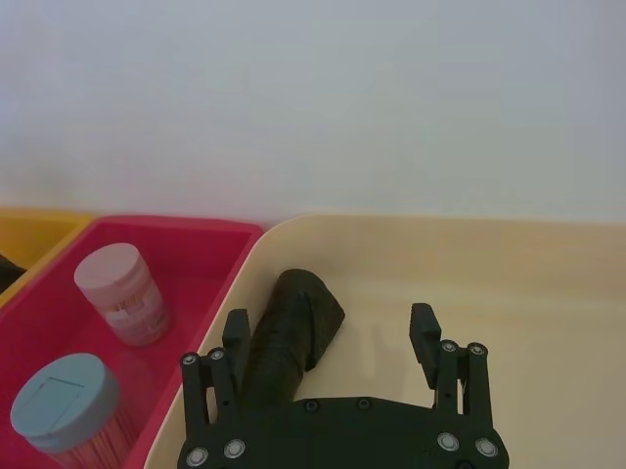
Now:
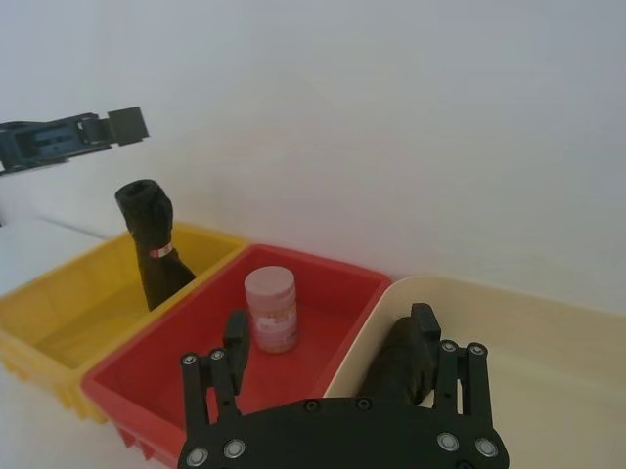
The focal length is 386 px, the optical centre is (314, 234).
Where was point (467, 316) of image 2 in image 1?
[357, 251]
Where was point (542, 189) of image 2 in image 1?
[408, 84]
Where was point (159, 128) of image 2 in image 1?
out of view
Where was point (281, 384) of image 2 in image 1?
[153, 383]
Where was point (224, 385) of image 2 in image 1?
on the gripper
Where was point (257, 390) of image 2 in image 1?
[125, 398]
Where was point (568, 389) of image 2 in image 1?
[471, 305]
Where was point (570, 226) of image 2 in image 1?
[448, 126]
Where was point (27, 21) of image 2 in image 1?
out of view
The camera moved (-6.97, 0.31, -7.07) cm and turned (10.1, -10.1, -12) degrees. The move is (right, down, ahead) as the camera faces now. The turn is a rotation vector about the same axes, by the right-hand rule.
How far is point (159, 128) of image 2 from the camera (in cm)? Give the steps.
Same point in image 1: out of view, so can't triangulate
Estimated depth ≈ 48.5 cm
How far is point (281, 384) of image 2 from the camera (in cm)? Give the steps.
Same point in image 1: (153, 383)
Lens distortion: small
With the camera's turn undone = (153, 383) rotated by (-10.1, 10.1, 12) degrees = (184, 423)
Shift in x = 184 - 281 = -97 px
Pixels from centre = 184 - 314 = -130 px
Depth = (focal length × move right - pixels from centre × move ahead) / shift = (386 × (-6.97) - (-130) × (-7.07)) / (-97) = (-2690.42 - 919.1) / (-97) = -3609.52 / (-97) = 37.2 cm
